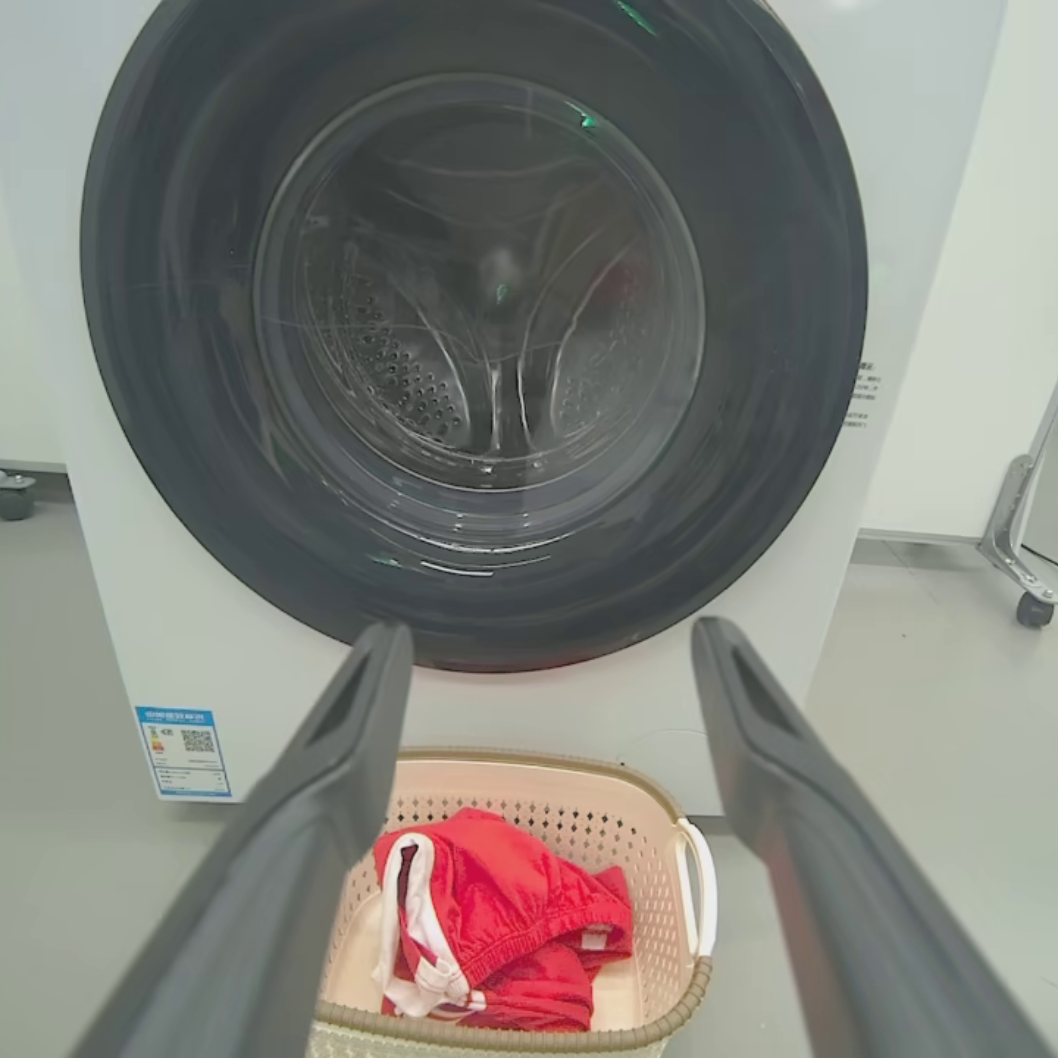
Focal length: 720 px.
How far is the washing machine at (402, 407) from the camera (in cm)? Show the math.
True span ≈ 55.4 cm
Opposite edges: (59, 407), (888, 407)
Apparent span = 888 - 59 = 829 px
Distance from the camera = focal length · true span / apparent span = 720 · 55.4 / 829 = 48.1 cm
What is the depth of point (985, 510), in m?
1.171
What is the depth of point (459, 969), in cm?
43.4
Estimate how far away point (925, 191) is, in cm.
42.4
